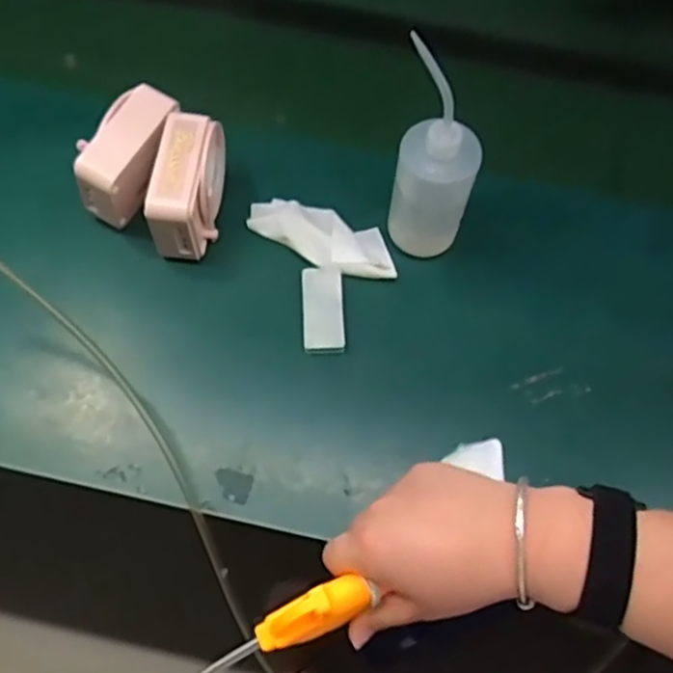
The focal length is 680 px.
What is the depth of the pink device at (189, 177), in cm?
70.8
